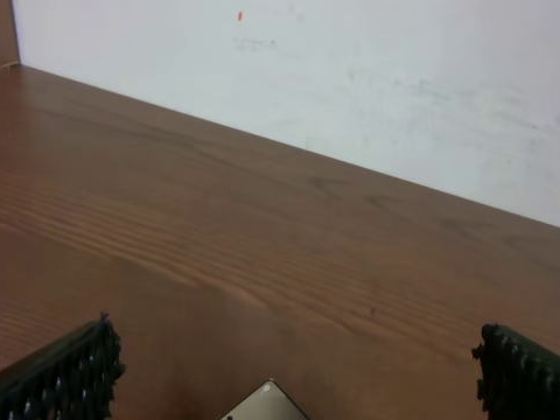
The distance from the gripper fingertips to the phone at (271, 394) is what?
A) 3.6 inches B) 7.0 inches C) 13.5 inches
B)
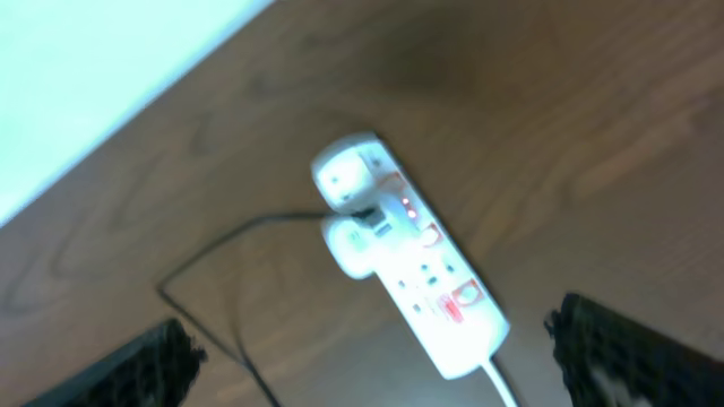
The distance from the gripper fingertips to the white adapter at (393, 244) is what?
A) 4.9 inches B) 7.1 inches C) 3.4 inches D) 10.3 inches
B)
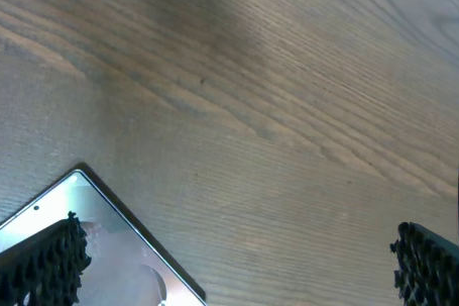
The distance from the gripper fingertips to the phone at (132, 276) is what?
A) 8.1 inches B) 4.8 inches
A)
